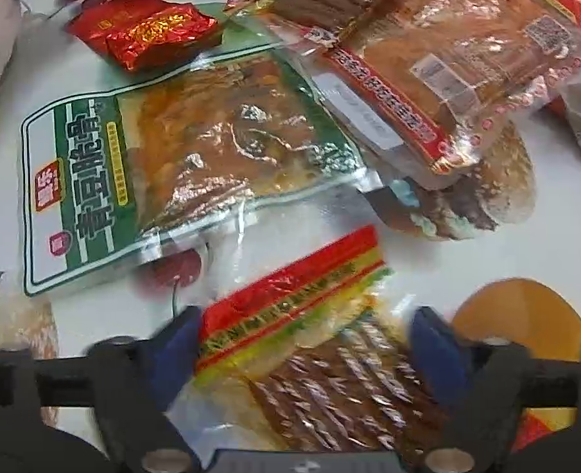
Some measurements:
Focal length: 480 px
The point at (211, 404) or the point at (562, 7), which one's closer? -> The point at (211, 404).
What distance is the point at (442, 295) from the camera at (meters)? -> About 0.166 m.
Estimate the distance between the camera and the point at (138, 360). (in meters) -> About 0.095 m.
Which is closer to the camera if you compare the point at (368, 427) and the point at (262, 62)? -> The point at (368, 427).
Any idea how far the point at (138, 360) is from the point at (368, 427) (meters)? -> About 0.081 m.
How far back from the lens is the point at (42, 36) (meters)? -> About 0.248 m.
